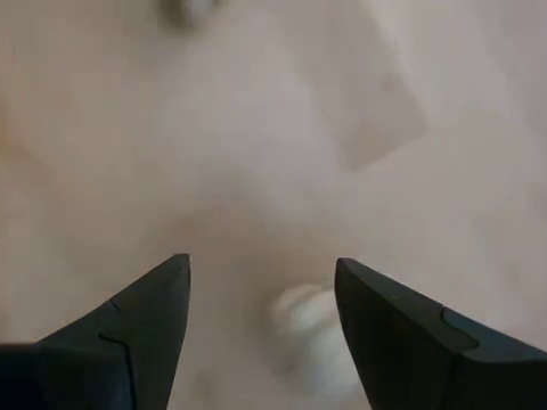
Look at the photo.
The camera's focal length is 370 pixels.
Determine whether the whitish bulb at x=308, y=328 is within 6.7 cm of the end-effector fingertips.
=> no
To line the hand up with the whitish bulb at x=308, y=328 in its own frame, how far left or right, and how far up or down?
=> right by 2.8 cm, down by 6.6 cm
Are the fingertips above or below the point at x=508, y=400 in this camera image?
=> above
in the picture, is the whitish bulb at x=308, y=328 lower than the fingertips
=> yes
